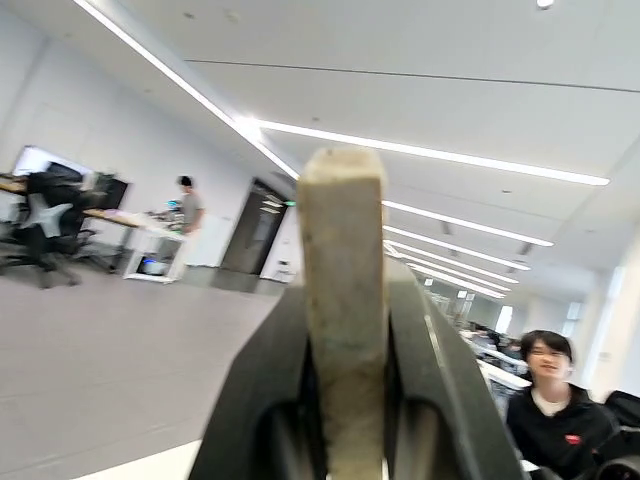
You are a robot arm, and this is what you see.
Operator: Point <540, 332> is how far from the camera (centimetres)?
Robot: 105.6
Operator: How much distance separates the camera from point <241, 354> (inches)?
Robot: 2.4
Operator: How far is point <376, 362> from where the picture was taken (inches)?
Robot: 2.4
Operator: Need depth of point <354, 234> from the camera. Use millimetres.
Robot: 57
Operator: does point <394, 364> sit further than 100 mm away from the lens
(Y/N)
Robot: N
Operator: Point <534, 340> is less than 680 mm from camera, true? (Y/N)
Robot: N
